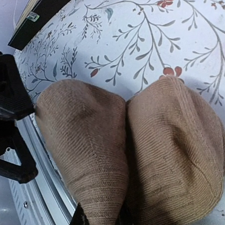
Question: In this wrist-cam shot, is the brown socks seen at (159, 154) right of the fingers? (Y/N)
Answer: Y

